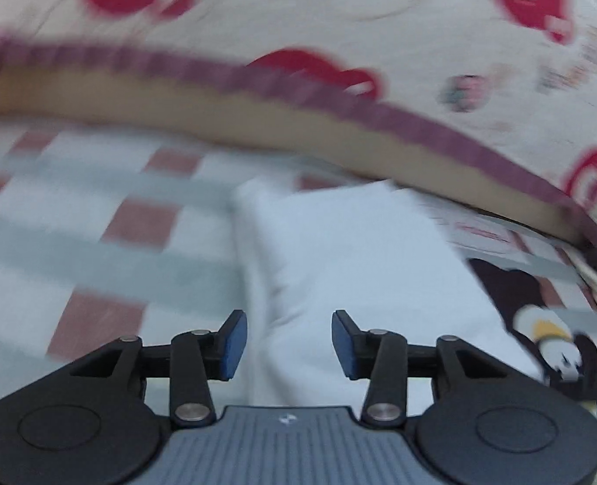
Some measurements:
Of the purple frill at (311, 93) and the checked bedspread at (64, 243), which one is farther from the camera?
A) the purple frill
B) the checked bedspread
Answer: A
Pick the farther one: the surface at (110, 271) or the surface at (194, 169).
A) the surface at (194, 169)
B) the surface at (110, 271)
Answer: A
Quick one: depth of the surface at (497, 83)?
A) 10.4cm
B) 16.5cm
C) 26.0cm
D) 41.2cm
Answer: D
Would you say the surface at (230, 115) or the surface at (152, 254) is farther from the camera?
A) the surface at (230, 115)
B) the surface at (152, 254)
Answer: A
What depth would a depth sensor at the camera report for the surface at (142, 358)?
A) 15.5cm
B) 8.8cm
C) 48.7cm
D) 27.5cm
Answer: B
